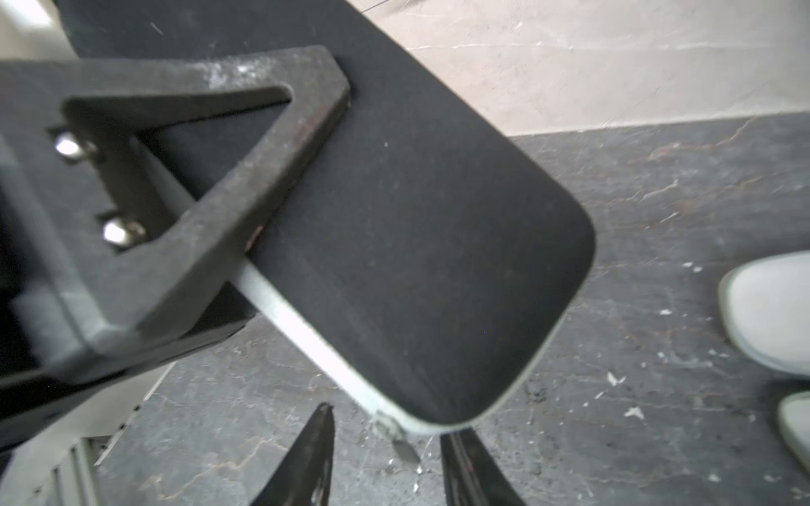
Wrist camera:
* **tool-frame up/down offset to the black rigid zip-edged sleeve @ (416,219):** up 6 centimetres
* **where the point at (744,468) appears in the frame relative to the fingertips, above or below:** below
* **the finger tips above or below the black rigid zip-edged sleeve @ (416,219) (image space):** below
